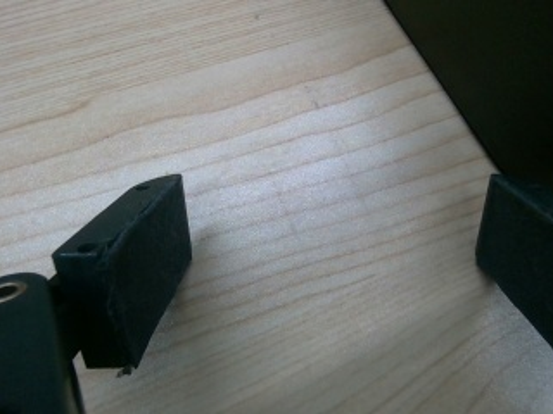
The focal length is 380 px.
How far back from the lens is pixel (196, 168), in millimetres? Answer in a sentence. In this image, the depth of pixel (196, 168) is roughly 114mm.
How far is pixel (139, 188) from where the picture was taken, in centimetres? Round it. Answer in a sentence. From the viewpoint of this photo, pixel (139, 188) is 8cm away.
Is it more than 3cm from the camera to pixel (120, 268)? Yes.
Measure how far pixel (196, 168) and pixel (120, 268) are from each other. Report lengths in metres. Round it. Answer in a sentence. The direct distance between pixel (196, 168) and pixel (120, 268) works out to 0.05m.
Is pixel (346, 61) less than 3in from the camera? No.
